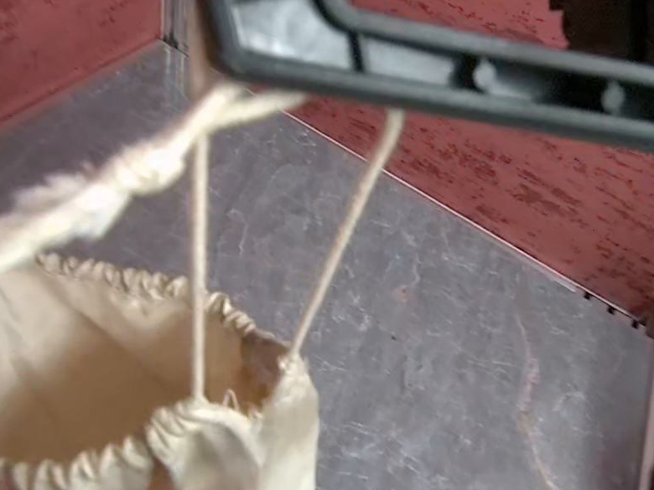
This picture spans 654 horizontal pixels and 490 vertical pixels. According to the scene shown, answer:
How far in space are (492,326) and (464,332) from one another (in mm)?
35

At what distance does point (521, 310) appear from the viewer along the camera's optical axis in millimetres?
625

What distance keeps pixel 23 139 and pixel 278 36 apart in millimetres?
640

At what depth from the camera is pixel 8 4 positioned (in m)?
0.569

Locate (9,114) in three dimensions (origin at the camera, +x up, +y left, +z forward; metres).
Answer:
(0.140, 0.361, 0.634)

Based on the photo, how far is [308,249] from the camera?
1.989 ft

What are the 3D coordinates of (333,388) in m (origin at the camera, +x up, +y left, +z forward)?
(-0.119, -0.005, 0.515)

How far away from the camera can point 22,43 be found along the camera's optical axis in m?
0.610

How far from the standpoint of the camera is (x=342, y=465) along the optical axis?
47.5cm

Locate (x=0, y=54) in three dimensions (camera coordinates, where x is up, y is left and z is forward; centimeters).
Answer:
(19.2, 35.0, 59.3)

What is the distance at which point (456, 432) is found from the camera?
51.8 centimetres

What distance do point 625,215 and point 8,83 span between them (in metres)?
0.715

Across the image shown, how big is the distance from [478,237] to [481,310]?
3.96 inches

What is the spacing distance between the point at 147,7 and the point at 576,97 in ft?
2.626

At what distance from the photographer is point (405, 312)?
58.7cm

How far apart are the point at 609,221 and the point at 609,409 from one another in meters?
0.210

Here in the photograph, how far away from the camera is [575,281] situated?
74.0 cm

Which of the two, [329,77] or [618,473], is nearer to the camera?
[329,77]

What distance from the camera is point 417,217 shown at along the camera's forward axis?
26.69 inches
